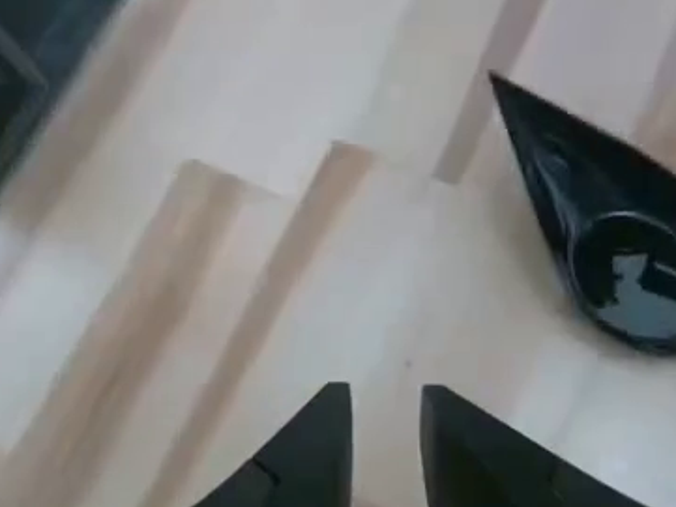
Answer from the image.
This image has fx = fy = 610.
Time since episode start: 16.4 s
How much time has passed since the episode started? 16.4 seconds
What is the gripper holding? Nothing, it's empty.
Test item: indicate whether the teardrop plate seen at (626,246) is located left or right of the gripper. right
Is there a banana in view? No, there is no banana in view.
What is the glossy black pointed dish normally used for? It is normally used for holding or serving small portions of food or sauce.
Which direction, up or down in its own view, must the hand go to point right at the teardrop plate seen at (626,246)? up
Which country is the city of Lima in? Lima is in Peru.
